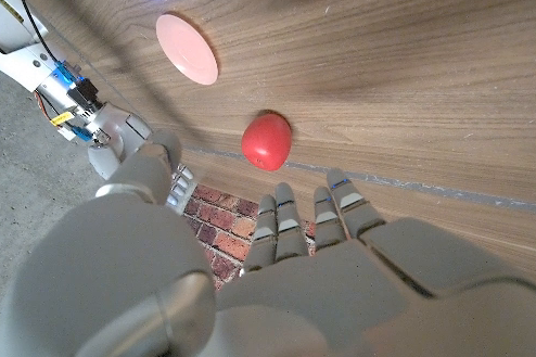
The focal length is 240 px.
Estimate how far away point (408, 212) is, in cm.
40.1
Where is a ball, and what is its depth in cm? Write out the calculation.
Position in the image: (267, 140)
Opposite edges: (245, 130), (290, 150)
Span in the image = sqrt((290 - 245)**2 + (150 - 130)**2) = 49 px
True span ~ 7.1 cm
Distance = focal length * true span / span in the image = 240 * 7.1 / 49 = 34.8 cm
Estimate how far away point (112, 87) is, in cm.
60.9
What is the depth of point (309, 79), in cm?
28.3
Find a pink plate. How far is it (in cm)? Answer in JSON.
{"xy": [187, 48], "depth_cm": 33.6}
